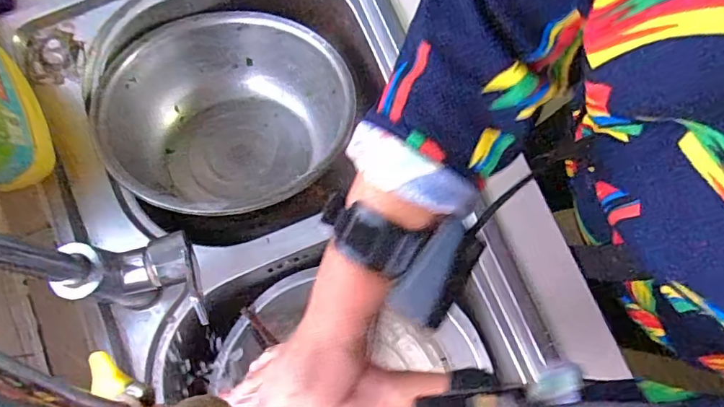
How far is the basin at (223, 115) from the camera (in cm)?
60.1
